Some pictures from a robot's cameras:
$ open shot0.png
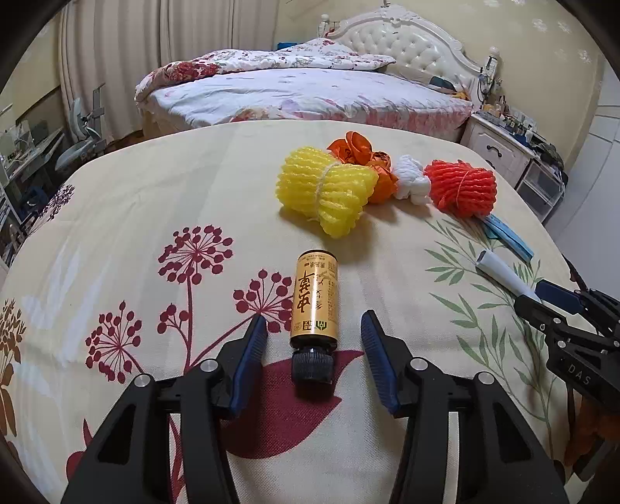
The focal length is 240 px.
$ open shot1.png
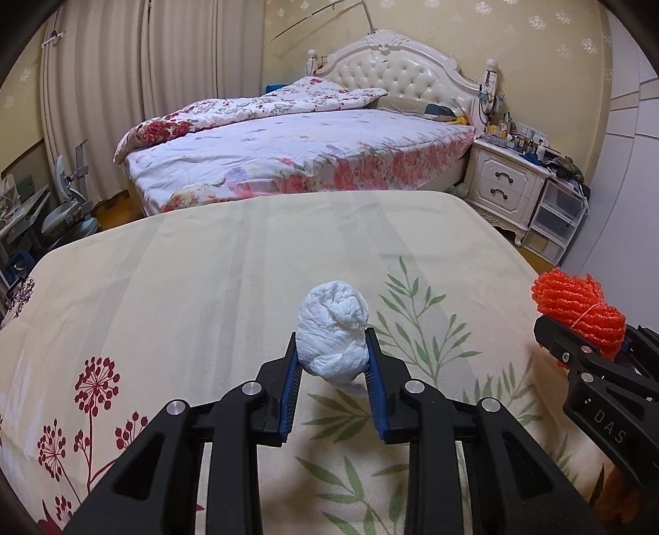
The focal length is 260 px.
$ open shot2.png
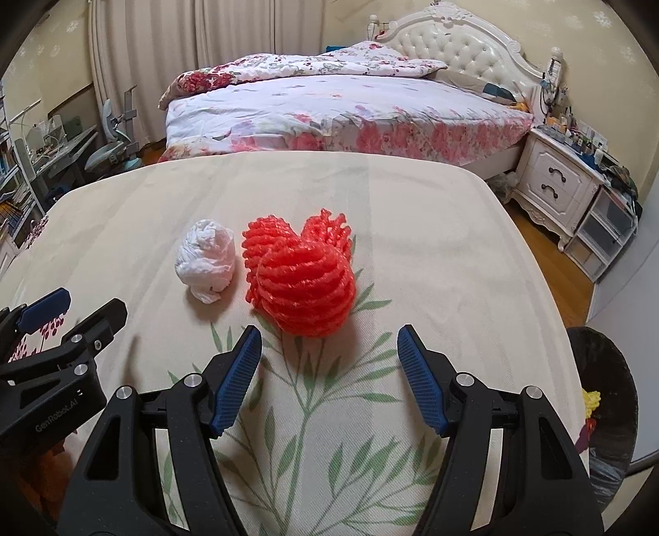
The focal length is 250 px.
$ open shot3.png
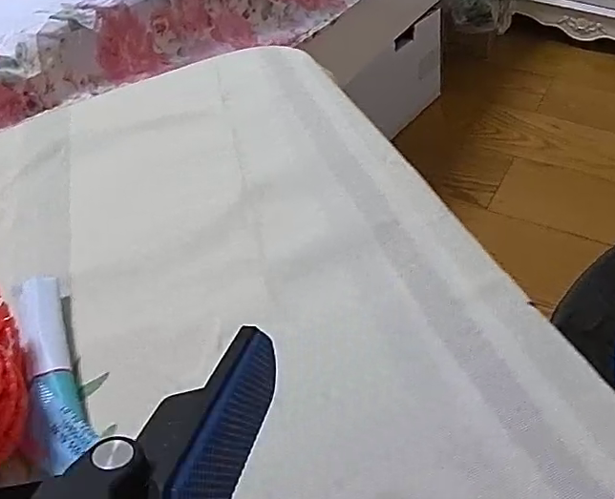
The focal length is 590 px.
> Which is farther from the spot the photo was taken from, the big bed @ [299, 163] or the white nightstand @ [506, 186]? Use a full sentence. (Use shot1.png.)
Depth comparison of the big bed @ [299, 163] and the white nightstand @ [506, 186]: the farther is the white nightstand.
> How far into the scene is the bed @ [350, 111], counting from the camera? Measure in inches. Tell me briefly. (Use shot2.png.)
The scene depth at the bed @ [350, 111] is 19 inches.
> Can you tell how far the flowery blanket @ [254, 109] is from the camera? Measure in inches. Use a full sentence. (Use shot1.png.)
From the look of it, the flowery blanket @ [254, 109] is 41 inches from the camera.
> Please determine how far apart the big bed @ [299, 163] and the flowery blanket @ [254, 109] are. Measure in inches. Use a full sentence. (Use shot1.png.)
Between the big bed @ [299, 163] and the flowery blanket @ [254, 109], the distance is 33 inches.
